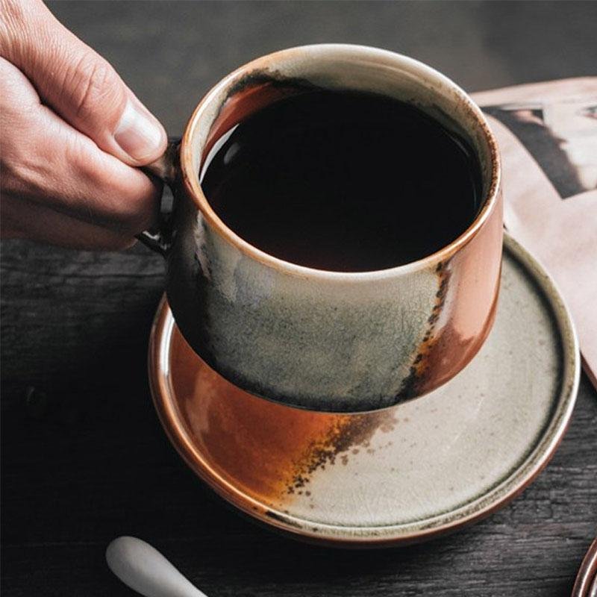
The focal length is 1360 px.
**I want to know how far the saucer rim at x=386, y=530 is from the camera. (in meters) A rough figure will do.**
about 0.41 meters

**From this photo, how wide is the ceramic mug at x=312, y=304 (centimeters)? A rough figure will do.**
about 10 centimeters

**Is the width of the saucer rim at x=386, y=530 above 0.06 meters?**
yep

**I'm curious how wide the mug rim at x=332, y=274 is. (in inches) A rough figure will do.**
about 4 inches

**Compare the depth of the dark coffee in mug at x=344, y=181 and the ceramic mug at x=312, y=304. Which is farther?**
the dark coffee in mug

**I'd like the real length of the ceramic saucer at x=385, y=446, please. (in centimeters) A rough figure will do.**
about 12 centimeters

